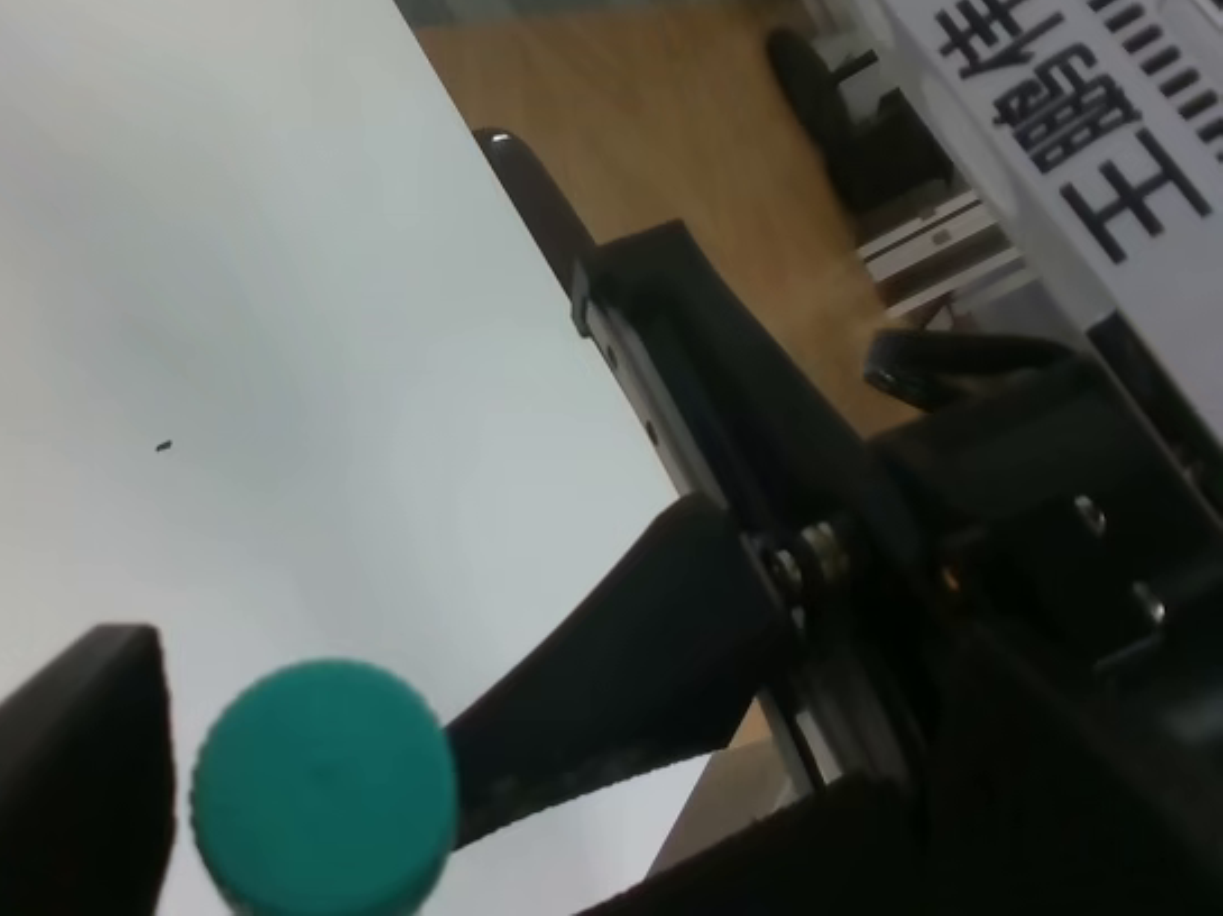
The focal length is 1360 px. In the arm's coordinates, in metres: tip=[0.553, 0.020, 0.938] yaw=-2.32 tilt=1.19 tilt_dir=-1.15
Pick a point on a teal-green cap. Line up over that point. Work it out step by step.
Teal-green cap: at (317, 820)
Where the gripper would land: below the picture
Error right in the picture ~ -0.028 m
Error up in the picture ~ -0.017 m, ignoring height (the point only appears above the landing spot because of the viewpoint)
Picture right, in the arm's axes = (cos(yaw), sin(yaw)) = (cos(-2.32), sin(-2.32)) = (-0.681, -0.732)
Picture up, in the arm's axes = (-sin(yaw), cos(yaw)) = (0.732, -0.681)
Move = error right * picture right + error up * picture up = -0.028 * (-0.681, -0.732) + (-0.017) * (0.732, -0.681) = (0.007, 0.032) m
Target = tip + move = (0.553, 0.020) + (0.007, 0.032) = (0.560, 0.052) m
Length of the move = sqrt(0.007**2 + 0.032**2) = 0.033 m
Lined up before moving (within 0.02 m)? 0.033 >= 0.02, so no
